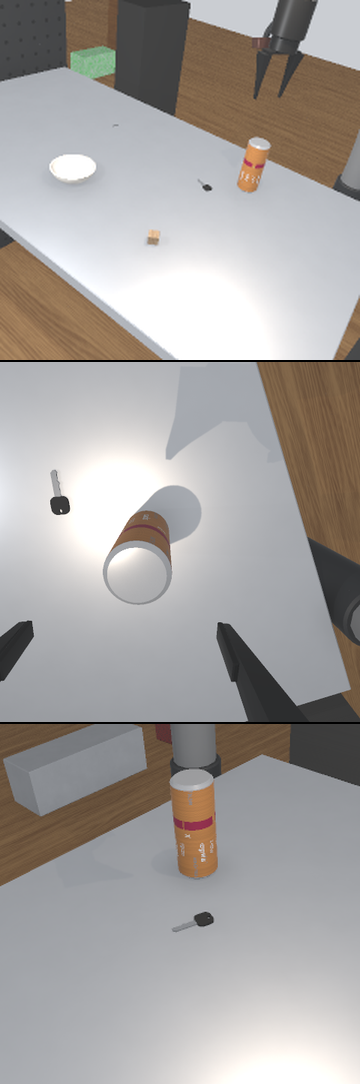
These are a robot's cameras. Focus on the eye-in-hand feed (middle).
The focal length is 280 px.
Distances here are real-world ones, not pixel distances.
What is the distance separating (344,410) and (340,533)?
1.459 ft

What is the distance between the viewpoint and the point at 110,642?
14.80 inches

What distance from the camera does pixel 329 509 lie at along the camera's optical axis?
3.607 feet

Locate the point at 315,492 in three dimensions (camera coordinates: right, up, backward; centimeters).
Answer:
(50.4, 18.4, -107.8)

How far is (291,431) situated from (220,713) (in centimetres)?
93.6

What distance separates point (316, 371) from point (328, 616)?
3.017 feet

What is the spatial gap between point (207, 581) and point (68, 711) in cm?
29.5

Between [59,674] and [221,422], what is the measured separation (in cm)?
39.7

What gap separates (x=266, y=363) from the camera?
3.090 ft

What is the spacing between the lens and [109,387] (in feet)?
0.94

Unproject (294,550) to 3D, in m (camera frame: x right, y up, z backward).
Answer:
(0.140, -0.011, -0.352)

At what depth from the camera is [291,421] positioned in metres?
1.00

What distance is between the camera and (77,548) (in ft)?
1.10

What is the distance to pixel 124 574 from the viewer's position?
205mm

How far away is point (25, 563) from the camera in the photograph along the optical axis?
336 millimetres

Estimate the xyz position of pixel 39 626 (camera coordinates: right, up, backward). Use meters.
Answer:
(-0.192, -0.116, -0.363)

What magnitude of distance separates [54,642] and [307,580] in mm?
348

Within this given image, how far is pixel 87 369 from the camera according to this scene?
28.1 cm
